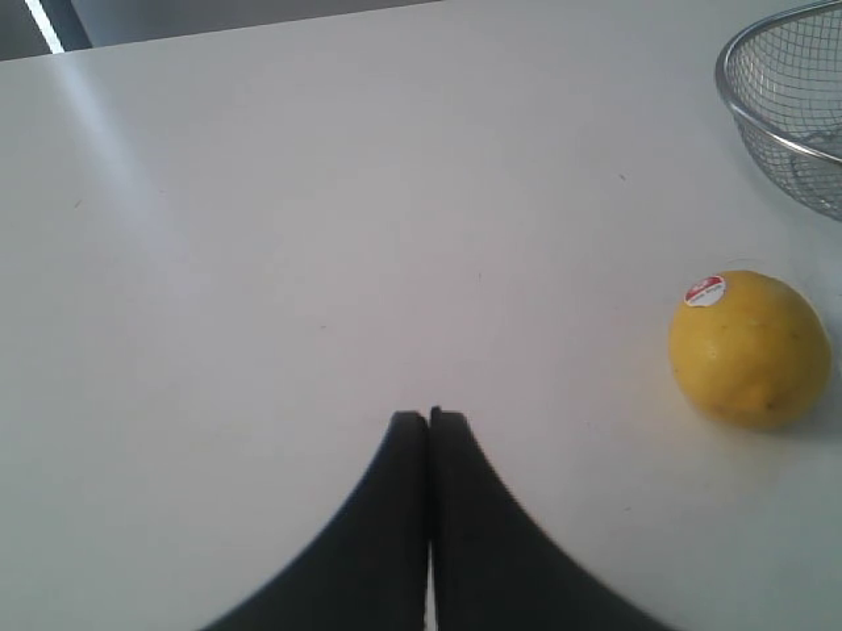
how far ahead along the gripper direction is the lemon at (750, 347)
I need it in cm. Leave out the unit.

11.7

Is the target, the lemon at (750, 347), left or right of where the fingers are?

right

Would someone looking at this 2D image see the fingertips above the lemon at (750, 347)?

no

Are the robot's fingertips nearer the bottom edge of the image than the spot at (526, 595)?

no

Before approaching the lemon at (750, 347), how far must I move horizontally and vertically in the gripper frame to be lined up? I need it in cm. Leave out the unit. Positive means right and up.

(12.1, -3.4)

